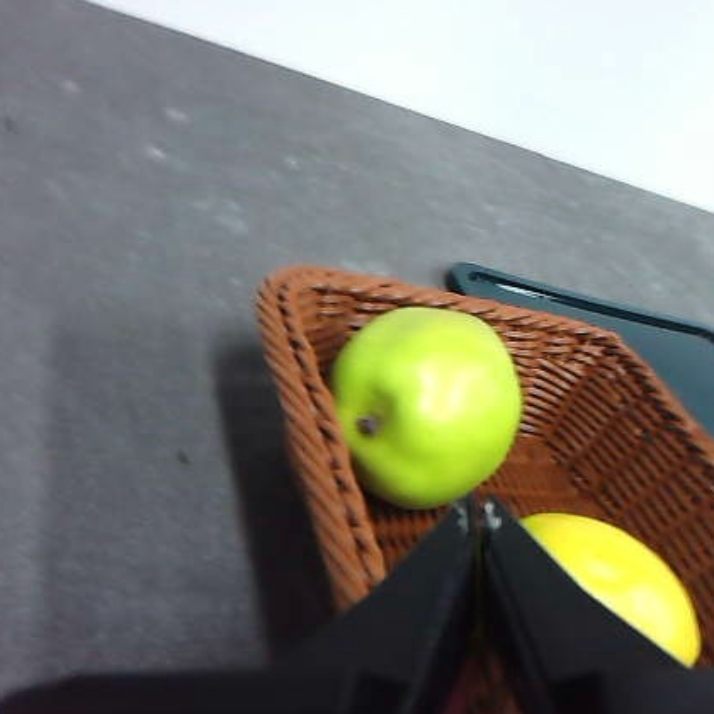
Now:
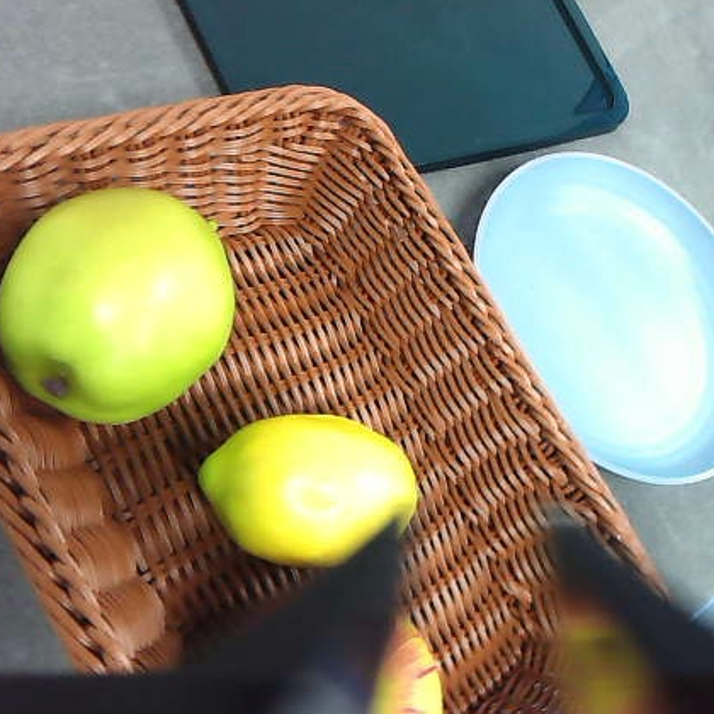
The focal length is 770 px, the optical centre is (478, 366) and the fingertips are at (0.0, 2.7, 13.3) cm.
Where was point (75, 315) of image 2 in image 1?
[412, 355]
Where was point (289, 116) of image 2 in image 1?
[560, 334]
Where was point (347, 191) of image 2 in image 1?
[600, 409]
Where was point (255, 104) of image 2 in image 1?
[534, 317]
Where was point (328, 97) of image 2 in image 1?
[593, 327]
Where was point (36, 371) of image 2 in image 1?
[357, 407]
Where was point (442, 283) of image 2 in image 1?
[700, 477]
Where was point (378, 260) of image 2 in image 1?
[626, 468]
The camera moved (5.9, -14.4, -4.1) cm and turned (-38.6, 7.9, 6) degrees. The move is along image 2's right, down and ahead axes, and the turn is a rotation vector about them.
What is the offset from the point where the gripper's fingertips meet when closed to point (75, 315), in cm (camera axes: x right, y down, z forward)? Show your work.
Match in image 1: (412, 355)
Lens distortion: small
Corrected for the turn = (412, 355) rotated by (38.6, -7.9, -6) degrees = (227, -258)
Disparity in y = -258 - 315 = -573 px
Pixels from centre = -258 - 366 = -624 px
Depth = (focal length * move down - pixels from centre * move ahead) / disparity = (770 * (-14.4) - (-624) * (-4.1)) / (-573) = (-11088 - 2558.4) / (-573) = -13646.4 / (-573) = 23.8 cm
Right of the camera = (x - centre x) * depth / focal length = (75 - 478) * 23.8 / 770 = -12.5 cm
Down from the camera = (y - centre y) * depth / focal length = (315 - 366) * 23.8 / 770 = -1.6 cm
Offset = (right, down, depth) - fingertips = (-12.5, -1.6, 23.8) - (0.0, 2.7, 13.3) = (-12.5, -4.3, 10.5) cm
Is that point where the fingertips would close? no
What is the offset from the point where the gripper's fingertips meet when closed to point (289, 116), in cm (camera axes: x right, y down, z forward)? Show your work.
Match in image 1: (560, 334)
Lens distortion: small
Corrected for the turn = (560, 334) rotated by (38.6, -7.9, -6) degrees = (419, -307)
Disparity in y = -307 - 116 = -423 px
Pixels from centre = -307 - 366 = -673 px
Depth = (focal length * move down - pixels from centre * move ahead) / disparity = (770 * (-14.4) - (-673) * (-4.1)) / (-423) = (-11088 - 2759.3) / (-423) = -13847.3 / (-423) = 32.7 cm
Right of the camera = (x - centre x) * depth / focal length = (289 - 478) * 32.7 / 770 = -8.0 cm
Down from the camera = (y - centre y) * depth / focal length = (116 - 366) * 32.7 / 770 = -10.6 cm
Offset = (right, down, depth) - fingertips = (-8.0, -10.6, 32.7) - (0.0, 2.7, 13.3) = (-8.0, -13.3, 19.4) cm
Is that point where the fingertips would close? no
